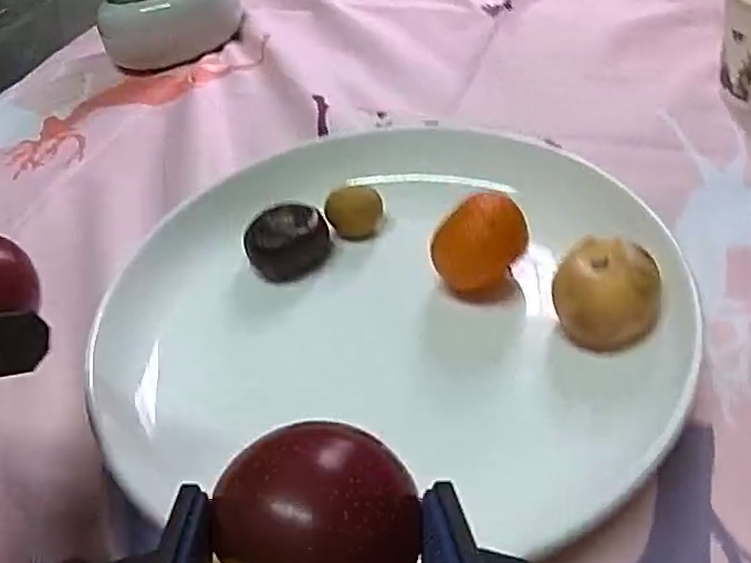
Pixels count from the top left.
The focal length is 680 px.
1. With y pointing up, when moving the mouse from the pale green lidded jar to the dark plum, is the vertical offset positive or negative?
negative
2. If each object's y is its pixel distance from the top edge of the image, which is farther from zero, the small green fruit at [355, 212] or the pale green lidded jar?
the small green fruit
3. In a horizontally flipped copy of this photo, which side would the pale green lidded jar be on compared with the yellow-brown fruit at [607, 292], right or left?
right
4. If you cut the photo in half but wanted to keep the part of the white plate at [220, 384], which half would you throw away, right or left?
right
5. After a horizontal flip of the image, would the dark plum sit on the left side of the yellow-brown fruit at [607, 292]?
no
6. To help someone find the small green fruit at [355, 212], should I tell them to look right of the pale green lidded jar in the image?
yes
